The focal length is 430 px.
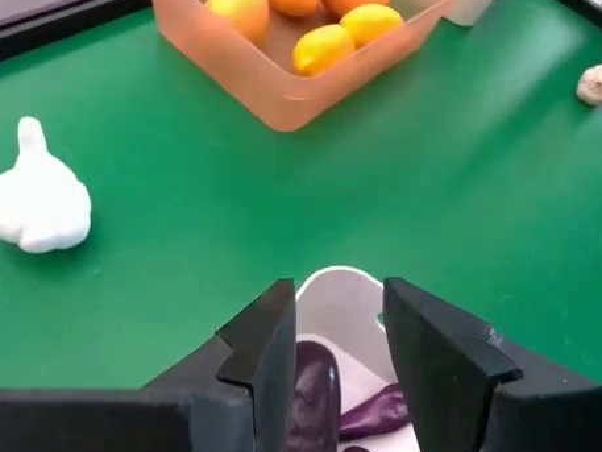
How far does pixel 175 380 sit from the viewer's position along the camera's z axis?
0.059m

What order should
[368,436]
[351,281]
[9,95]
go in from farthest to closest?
[9,95], [368,436], [351,281]

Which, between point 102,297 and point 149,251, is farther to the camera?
point 149,251

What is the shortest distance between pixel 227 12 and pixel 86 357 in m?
0.281

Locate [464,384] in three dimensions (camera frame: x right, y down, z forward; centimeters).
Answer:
(2.5, 2.4, 6.5)

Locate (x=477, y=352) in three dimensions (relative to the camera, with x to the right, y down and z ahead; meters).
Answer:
(0.027, 0.020, 0.066)

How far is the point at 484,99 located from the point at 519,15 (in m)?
0.209

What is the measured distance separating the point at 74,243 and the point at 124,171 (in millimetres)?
69

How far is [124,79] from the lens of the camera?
0.351 m

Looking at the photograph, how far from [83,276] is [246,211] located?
116 mm

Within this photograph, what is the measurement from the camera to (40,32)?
34.3 cm

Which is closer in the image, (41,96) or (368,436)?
(368,436)

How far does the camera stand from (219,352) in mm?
66

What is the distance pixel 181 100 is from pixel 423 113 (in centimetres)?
23.0

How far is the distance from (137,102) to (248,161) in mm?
103

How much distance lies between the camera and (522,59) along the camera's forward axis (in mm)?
515

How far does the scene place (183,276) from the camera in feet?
0.913

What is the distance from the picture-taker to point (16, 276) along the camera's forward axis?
25.3 centimetres

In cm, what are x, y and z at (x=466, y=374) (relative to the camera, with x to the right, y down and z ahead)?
(2.5, 2.2, 6.4)

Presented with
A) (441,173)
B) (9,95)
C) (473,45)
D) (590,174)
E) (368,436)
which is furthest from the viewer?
(473,45)

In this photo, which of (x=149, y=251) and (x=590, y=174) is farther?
(x=590, y=174)

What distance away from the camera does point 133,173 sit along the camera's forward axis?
30.9cm

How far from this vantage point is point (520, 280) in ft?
1.129
